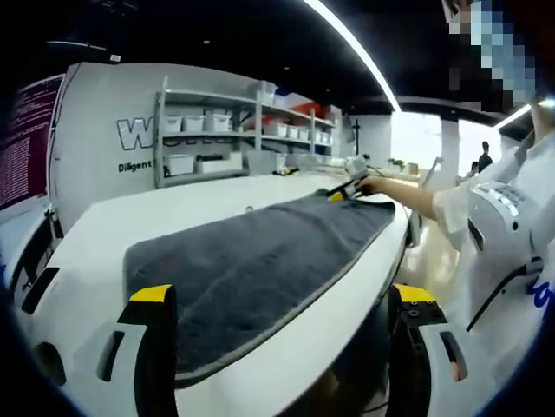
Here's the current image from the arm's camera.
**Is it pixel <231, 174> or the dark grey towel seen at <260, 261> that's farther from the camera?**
Pixel <231, 174>

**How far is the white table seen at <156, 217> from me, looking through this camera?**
Approx. 0.5 meters

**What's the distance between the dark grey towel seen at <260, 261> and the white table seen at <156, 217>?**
Approx. 0.4 meters

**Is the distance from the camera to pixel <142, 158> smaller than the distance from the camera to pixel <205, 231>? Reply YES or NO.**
NO

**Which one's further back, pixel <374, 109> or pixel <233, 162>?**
Pixel <374, 109>

